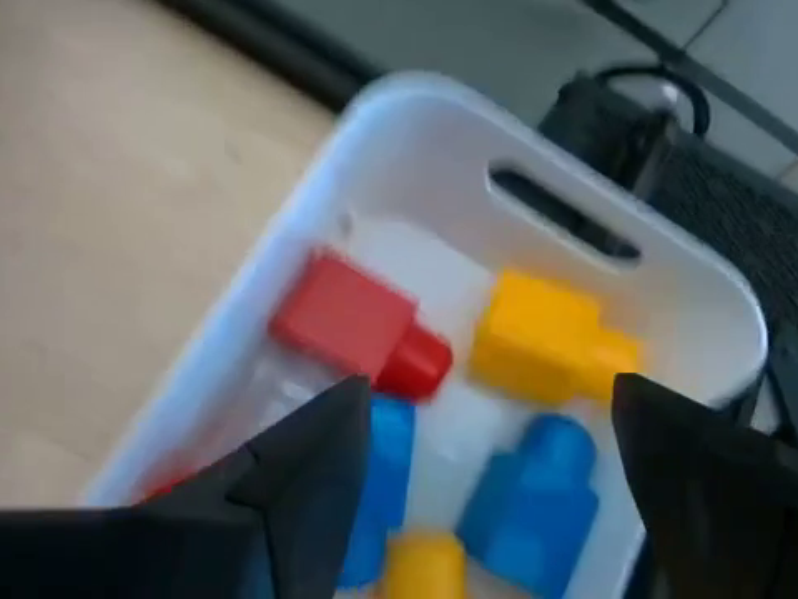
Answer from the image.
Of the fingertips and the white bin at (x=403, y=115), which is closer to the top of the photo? The white bin at (x=403, y=115).
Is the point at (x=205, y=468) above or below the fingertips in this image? Below.
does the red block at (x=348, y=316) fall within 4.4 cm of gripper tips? Nope.
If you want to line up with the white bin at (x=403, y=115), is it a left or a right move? left
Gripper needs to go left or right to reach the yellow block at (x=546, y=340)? right
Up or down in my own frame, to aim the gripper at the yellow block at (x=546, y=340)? down
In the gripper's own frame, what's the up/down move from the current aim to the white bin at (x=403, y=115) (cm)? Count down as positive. -5.1
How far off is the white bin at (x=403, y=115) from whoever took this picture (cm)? 15.8
